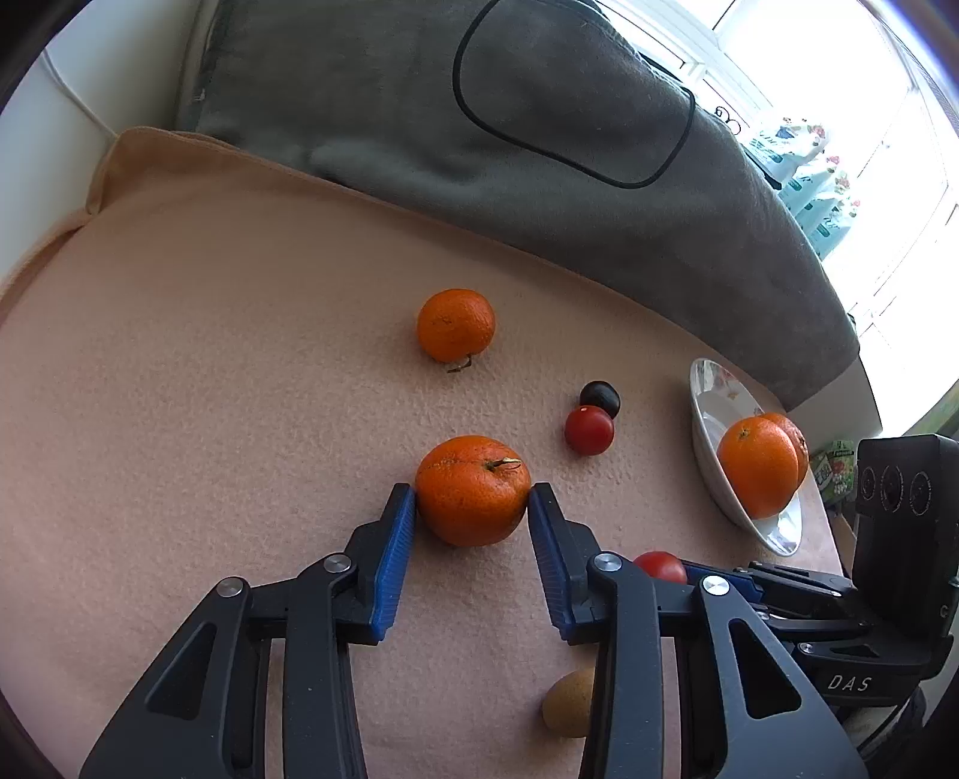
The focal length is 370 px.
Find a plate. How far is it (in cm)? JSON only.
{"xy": [720, 401], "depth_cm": 27.7}
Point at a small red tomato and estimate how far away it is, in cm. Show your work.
Location: (587, 428)
Edge pixels: (589, 405), (589, 455)
Size in pixels = 455 − 405 = 50 px
True size ≈ 2.5 cm
Distance from the camera = focal length × true size / size in pixels = 370 × 2.5 / 50 = 18.5 cm
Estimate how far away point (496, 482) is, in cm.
11.5
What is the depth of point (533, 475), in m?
0.160
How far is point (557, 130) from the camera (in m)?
0.185
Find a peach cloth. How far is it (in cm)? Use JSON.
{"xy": [221, 390], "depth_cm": 11.6}
